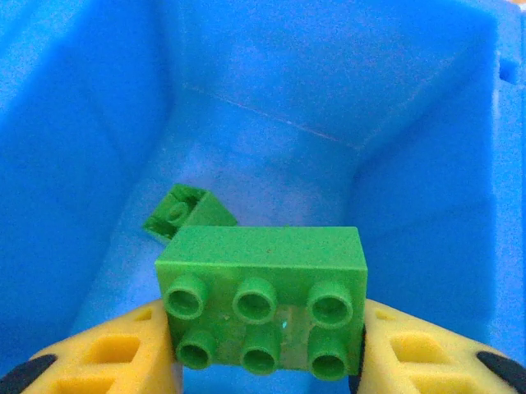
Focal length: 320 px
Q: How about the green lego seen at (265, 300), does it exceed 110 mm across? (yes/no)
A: No
